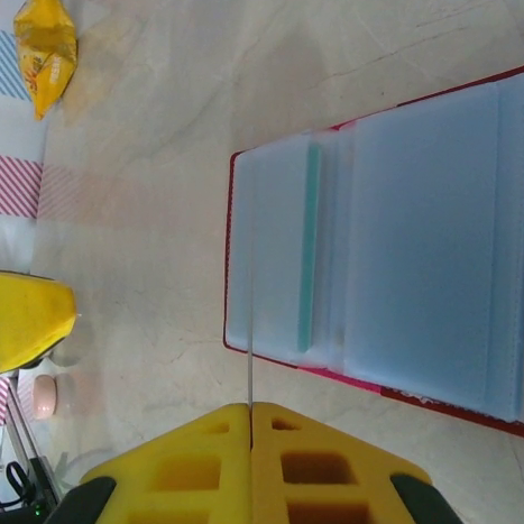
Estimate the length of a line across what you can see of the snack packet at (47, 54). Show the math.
Actual size ≈ 7.0 cm
Edge pixels: (18, 58), (77, 51)
Apparent size = √((77 − 18)² + (58 − 51)²) = 59 px
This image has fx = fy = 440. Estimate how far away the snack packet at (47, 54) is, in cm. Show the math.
Depth = focal length × actual size ÷ apparent size = 440 × 7.0 ÷ 59 = 52.2 cm
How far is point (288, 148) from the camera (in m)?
0.191
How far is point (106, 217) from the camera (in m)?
0.404
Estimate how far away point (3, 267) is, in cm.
68.0
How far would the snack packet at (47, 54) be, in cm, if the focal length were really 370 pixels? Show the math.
Depth = focal length × actual size ÷ apparent size = 370 × 7.0 ÷ 59 = 43.9 cm
